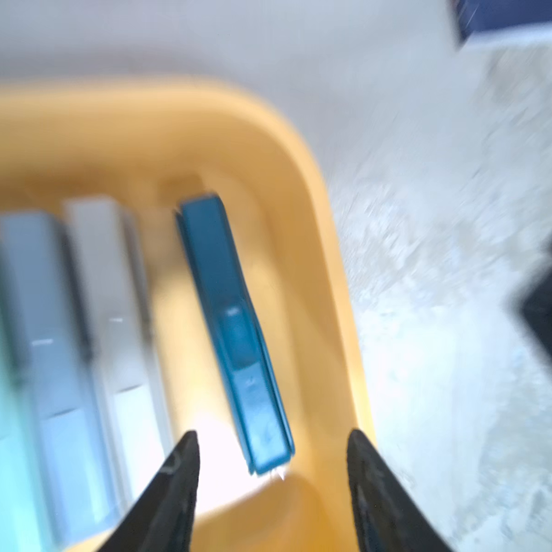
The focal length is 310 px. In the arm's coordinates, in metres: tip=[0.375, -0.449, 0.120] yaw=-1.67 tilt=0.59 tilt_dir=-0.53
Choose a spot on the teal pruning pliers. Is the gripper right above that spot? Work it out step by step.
Teal pruning pliers: at (231, 330)
Where the gripper would land: (244, 381)
Offset right in the picture ≈ -0.008 m
Offset up in the picture ≈ 0.025 m
Picture right, in the arm's axes = (cos(yaw), sin(yaw)) = (cos(-1.67), sin(-1.67)) = (-0.099, -0.995)
Picture up, in the arm's axes = (-sin(yaw), cos(yaw)) = (0.995, -0.099)
Move = offset right * picture right + offset up * picture up = -0.008 * (-0.099, -0.995) + 0.025 * (0.995, -0.099) = (0.026, 0.005) m
New position = tip + move = (0.375, -0.449) + (0.026, 0.005) = (0.401, -0.444) m
Length of the move = sqrt(0.026^2 + 0.005^2) = 0.026 m
Lined up (within 0.02 m)? 0.026 >= 0.02, so no
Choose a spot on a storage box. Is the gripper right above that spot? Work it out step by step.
Storage box: at (302, 192)
Where the gripper would land: (244, 381)
Offset right in the picture ≈ 0.020 m
Offset up in the picture ≈ 0.086 m
Picture right, in the arm's axes = (cos(yaw), sin(yaw)) = (cos(-1.67), sin(-1.67)) = (-0.099, -0.995)
Picture up, in the arm's axes = (-sin(yaw), cos(yaw)) = (0.995, -0.099)
Move = offset right * picture right + offset up * picture up = 0.020 * (-0.099, -0.995) + 0.086 * (0.995, -0.099) = (0.084, -0.028) m
New position = tip + move = (0.375, -0.449) + (0.084, -0.028) = (0.459, -0.477) m
Length of the move = sqrt(0.084^2 + (-0.028)^2) = 0.089 m
Lined up (within 0.02 m)? 0.089 >= 0.02, so no
